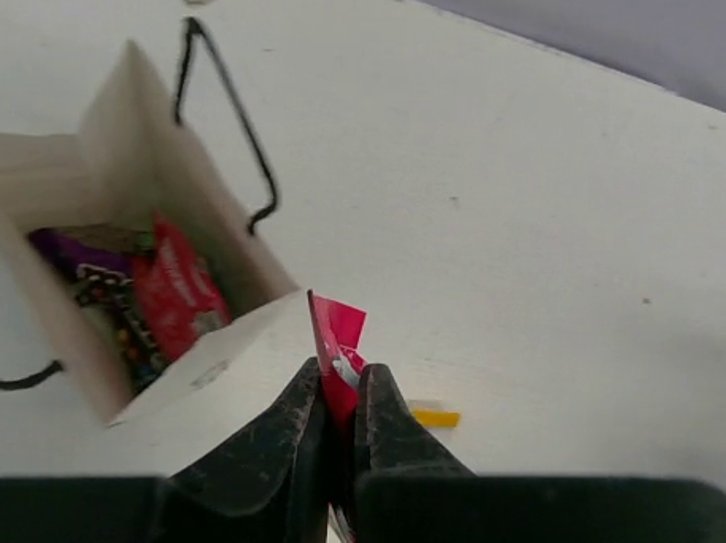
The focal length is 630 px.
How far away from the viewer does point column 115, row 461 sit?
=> That's 43 centimeters.
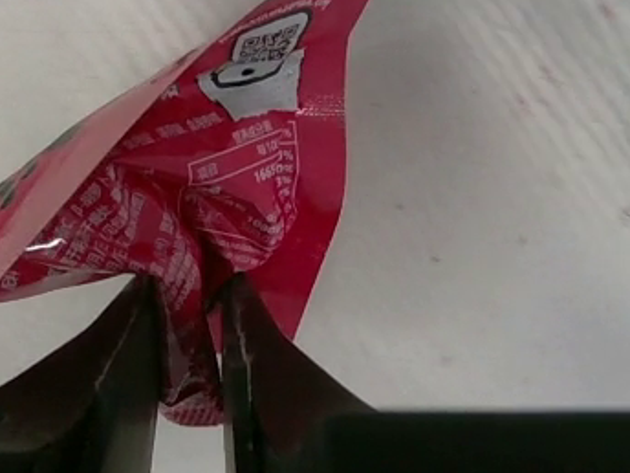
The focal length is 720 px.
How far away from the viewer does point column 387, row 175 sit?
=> That's 15 centimeters.
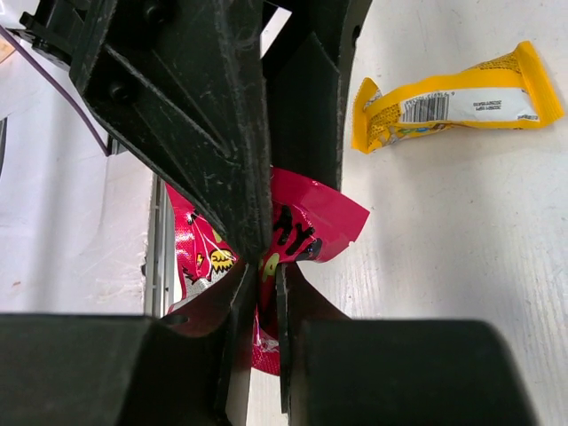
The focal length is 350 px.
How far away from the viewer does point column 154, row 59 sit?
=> That's 11 centimeters.
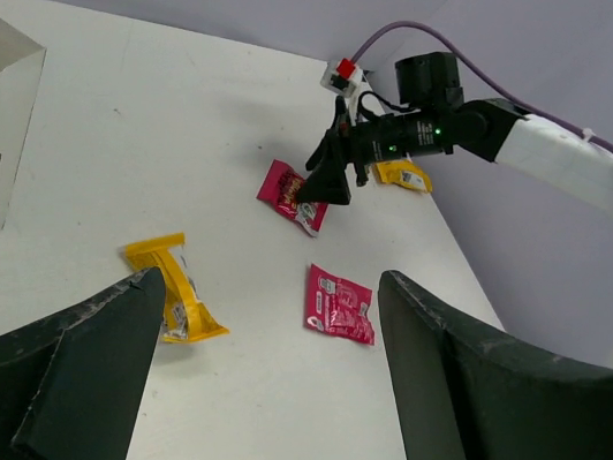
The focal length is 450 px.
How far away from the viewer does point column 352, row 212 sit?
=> That's 72 centimeters.
